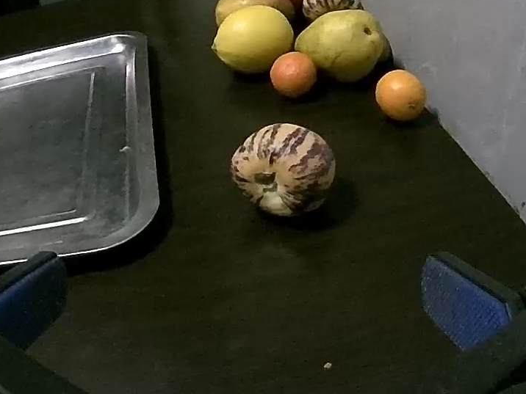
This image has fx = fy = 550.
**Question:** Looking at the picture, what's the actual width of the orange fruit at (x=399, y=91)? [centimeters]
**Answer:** It measures about 4 cm.

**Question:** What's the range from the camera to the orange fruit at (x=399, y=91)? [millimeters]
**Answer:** Its depth is about 353 mm.

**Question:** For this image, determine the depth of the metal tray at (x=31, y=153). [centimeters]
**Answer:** 39 cm from the camera.

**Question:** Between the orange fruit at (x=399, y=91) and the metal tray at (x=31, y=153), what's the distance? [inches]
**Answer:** Looks like 10 in.

